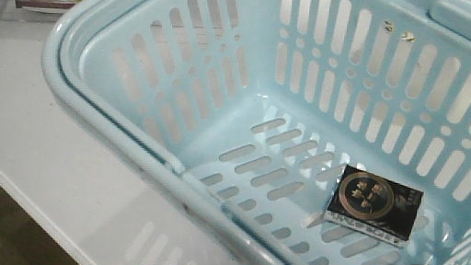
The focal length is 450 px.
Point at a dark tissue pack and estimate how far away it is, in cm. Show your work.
Pixel: (373, 205)
Endpoints: (335, 191), (414, 220)
Size in the image = sqrt((414 - 335)**2 + (220 - 191)**2) = 84 px
Real size ~ 7.1 cm
Distance from the camera = focal length * real size / size in the image = 450 * 7.1 / 84 = 38.0 cm
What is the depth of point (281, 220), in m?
0.419
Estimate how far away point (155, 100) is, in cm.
38.2
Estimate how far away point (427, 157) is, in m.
0.404
